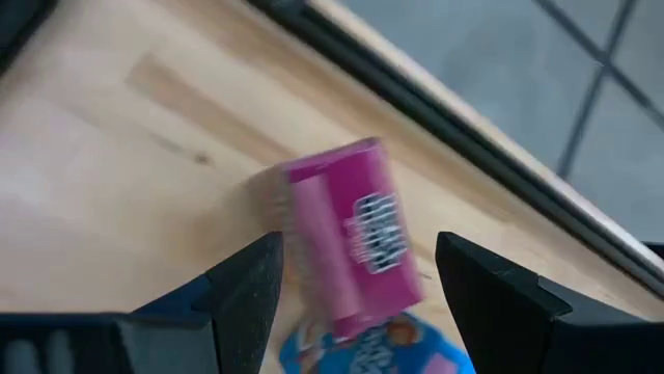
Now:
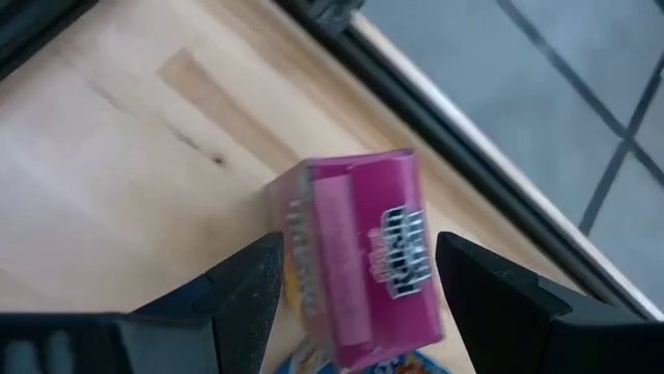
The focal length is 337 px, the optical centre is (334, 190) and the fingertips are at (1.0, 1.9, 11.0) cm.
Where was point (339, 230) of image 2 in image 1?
[319, 223]
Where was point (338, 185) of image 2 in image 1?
[314, 184]
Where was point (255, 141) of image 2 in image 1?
[236, 137]
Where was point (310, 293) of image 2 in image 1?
[304, 275]
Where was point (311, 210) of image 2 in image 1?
[294, 208]
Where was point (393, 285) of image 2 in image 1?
[373, 262]
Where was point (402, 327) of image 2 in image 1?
[385, 296]
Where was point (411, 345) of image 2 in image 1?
[396, 309]
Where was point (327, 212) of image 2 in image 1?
[307, 209]
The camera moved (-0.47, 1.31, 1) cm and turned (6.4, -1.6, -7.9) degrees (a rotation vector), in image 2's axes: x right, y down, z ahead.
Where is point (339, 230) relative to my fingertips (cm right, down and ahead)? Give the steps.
Match in image 1: (319, 223)
Lens distortion: small
With the camera's turn undone = (319, 223) rotated by (-6.4, 1.6, 7.9) degrees = (321, 260)
Disparity in y = 260 - 230 = 30 px
Pixels from centre = 260 - 190 = 70 px
Depth = (focal length × move down - pixels from centre × move ahead) / disparity = (337 × 1.31 - 70 × 1) / 30 = (441.47 - 70) / 30 = 371.47 / 30 = 12.4 cm
Right of the camera = (x - centre x) × depth / focal length = (339 - 334) × 12.4 / 337 = 0.2 cm
Down from the camera = (y - centre y) × depth / focal length = (230 - 190) × 12.4 / 337 = 1.5 cm
From the fingertips = (right, down, depth) - fingertips = (0.2, 1.5, 12.4) - (1.0, 1.9, 11.0) = (-0.8, -0.4, 1.4) cm
If I closed now, would that point be between the fingertips? no
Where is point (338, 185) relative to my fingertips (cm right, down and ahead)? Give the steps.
Match in image 1: (314, 184)
Lens distortion: small
With the camera's turn undone = (314, 184) rotated by (-6.4, 1.6, 7.9) degrees = (322, 220)
Disparity in y = 220 - 185 = 35 px
Pixels from centre = 220 - 190 = 30 px
Depth = (focal length × move down - pixels from centre × move ahead) / disparity = (337 × 1.31 - 30 × 1) / 35 = (441.47 - 30) / 35 = 411.47 / 35 = 11.8 cm
Right of the camera = (x - centre x) × depth / focal length = (338 - 334) × 11.8 / 337 = 0.1 cm
Down from the camera = (y - centre y) × depth / focal length = (185 - 190) × 11.8 / 337 = -0.2 cm
From the fingertips = (right, down, depth) - fingertips = (0.1, -0.2, 11.8) - (1.0, 1.9, 11.0) = (-0.9, -2.1, 0.8) cm
If I closed now, would that point be between the fingertips? maybe
